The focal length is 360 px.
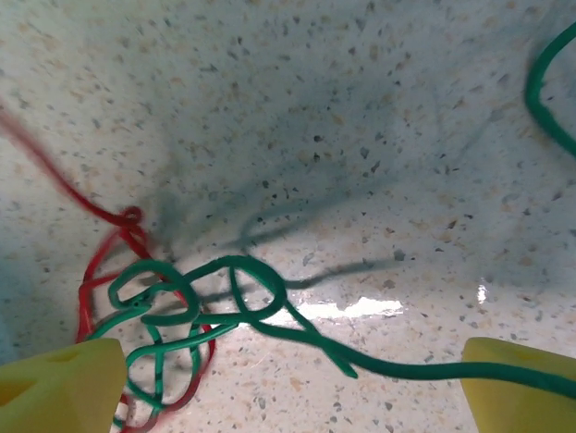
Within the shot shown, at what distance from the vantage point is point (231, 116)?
0.360ft

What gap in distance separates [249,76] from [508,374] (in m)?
0.10

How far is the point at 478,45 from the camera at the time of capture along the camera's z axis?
0.10m

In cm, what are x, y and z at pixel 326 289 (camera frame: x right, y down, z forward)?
(1.3, 2.4, 12.0)

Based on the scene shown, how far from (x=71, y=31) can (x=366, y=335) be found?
13.4 cm

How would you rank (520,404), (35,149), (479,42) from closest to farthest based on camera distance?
(520,404)
(479,42)
(35,149)

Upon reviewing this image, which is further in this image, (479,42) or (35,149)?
(35,149)

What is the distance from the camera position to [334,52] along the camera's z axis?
0.10 meters

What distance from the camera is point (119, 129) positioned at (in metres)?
0.12

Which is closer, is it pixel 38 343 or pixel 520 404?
pixel 520 404

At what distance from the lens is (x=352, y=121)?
4.14 inches

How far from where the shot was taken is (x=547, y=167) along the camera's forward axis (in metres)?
0.10

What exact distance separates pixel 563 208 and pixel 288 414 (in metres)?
0.12

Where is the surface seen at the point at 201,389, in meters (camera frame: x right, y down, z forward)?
(-0.034, 0.067, 0.138)

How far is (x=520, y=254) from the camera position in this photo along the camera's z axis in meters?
0.11

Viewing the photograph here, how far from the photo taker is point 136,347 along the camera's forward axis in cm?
13.7

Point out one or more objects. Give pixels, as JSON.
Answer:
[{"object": "green cable", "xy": [276, 286]}, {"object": "red cable", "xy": [128, 218]}]

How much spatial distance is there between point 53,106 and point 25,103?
10mm
